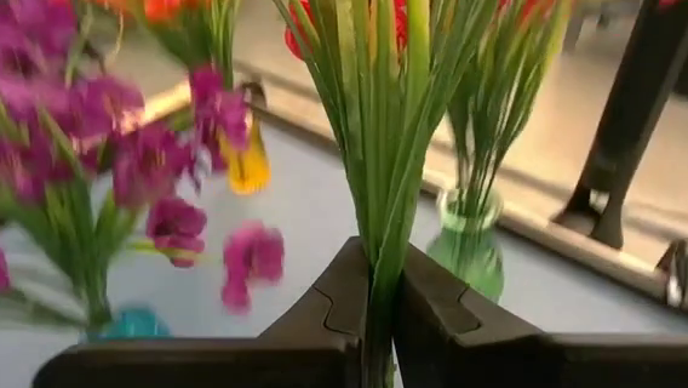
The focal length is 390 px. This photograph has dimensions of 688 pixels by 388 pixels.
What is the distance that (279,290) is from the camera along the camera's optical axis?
1.411 feet

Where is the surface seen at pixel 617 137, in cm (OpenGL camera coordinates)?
(82.3, 16.9, -116.9)

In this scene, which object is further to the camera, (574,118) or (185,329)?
(574,118)

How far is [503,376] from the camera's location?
0.044 meters

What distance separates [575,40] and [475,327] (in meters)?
3.377

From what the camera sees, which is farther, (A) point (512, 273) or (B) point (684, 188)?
(B) point (684, 188)

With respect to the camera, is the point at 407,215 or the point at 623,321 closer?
the point at 407,215

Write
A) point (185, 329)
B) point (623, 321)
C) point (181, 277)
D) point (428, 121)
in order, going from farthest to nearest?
point (181, 277), point (185, 329), point (623, 321), point (428, 121)

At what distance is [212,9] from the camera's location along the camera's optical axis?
399 millimetres

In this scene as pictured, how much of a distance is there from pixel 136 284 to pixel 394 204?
0.458m

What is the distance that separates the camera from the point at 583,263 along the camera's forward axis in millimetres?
403

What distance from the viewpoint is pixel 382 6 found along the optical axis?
0.083 meters

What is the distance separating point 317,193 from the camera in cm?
54.6

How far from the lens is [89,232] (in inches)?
9.13

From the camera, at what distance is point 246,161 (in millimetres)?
534

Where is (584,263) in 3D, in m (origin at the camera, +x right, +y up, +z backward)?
(0.248, -0.072, -0.402)

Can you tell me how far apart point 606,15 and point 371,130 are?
3.321 m

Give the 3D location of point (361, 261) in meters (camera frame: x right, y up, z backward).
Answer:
(0.004, -0.015, -0.088)

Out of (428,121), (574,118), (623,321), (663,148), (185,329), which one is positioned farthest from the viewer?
(574,118)

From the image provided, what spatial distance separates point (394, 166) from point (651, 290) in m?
0.407

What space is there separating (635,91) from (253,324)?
1.196 m

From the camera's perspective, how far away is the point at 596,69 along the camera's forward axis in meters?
2.467

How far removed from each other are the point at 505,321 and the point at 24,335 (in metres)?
0.529
